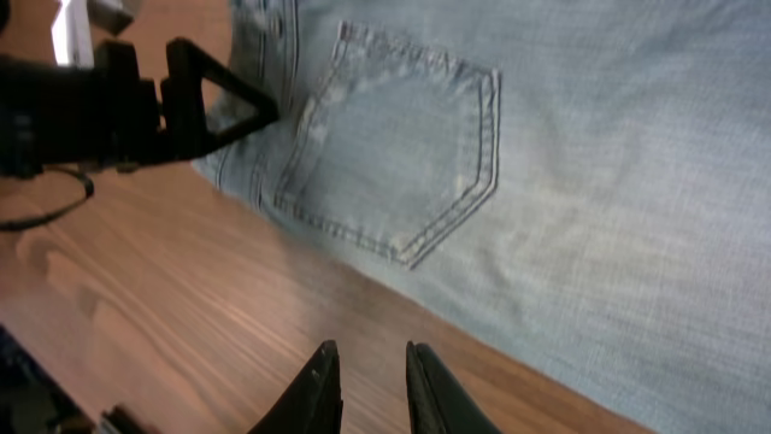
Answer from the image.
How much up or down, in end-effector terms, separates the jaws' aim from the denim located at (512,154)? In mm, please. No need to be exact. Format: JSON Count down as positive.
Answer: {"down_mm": -10}
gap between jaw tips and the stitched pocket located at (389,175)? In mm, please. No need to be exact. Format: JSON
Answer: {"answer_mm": 169}
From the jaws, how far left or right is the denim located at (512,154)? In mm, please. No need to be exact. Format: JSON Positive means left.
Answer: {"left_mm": -74}
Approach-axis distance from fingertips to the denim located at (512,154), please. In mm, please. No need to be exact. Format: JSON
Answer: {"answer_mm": 147}
